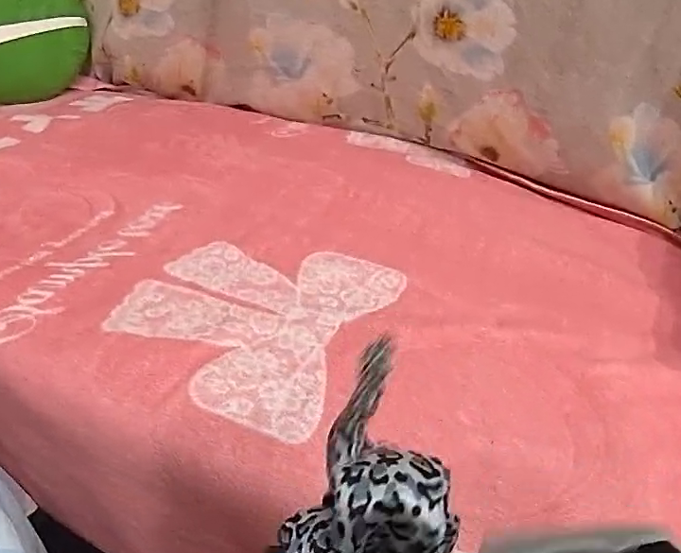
Between pixel (449, 246) and pixel (581, 437), the one lying at greater depth is pixel (449, 246).
Between pixel (209, 281) and pixel (298, 355), the distance is 13cm.
As for pixel (579, 508) and pixel (88, 199), the farther away is pixel (88, 199).
Pixel (209, 281) has a depth from the camera of 56cm.
